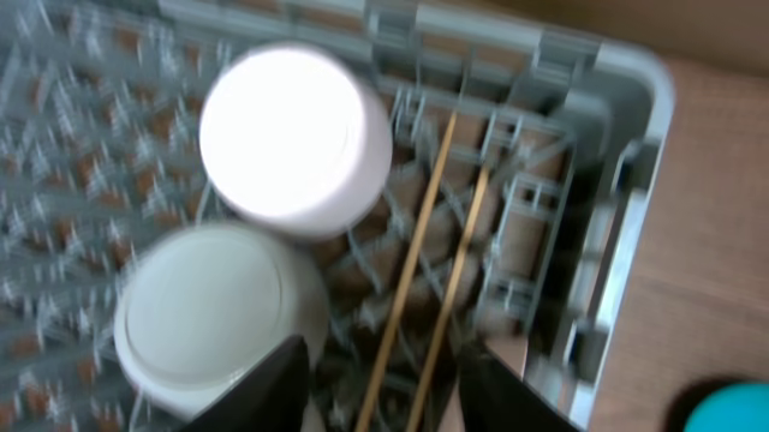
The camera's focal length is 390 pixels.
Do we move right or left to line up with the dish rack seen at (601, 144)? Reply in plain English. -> Easy: right.
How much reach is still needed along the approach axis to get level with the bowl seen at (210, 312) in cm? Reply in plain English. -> 8.8 cm from the fingertips.
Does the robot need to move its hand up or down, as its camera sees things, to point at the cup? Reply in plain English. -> It's up.
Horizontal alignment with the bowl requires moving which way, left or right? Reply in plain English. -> It's left for the bowl.
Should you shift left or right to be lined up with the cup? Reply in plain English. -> Going by the photo, left.
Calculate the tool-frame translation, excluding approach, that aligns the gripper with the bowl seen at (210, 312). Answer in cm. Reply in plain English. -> Go 9.0 cm to the left and 6.1 cm down.
